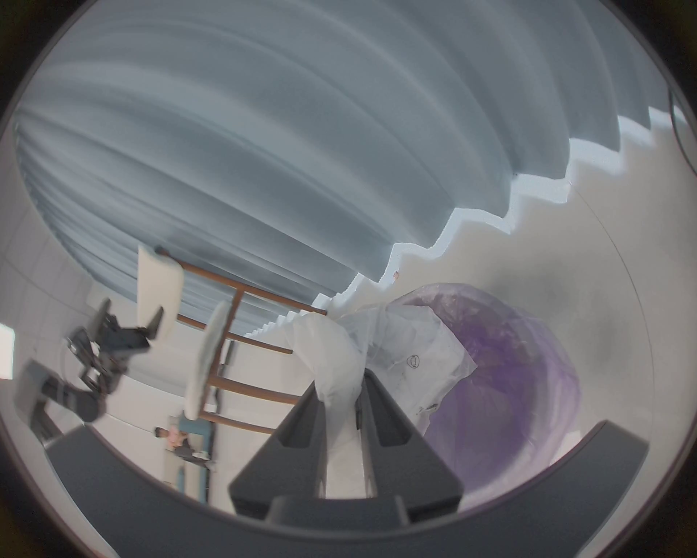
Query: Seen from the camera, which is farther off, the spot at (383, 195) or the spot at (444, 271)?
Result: spot at (444, 271)
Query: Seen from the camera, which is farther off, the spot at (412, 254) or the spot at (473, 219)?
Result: spot at (412, 254)
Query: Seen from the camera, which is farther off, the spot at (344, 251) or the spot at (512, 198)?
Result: spot at (344, 251)
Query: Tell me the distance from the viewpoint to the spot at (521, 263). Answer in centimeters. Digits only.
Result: 30.9
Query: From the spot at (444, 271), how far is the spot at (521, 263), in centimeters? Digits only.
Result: 18.9
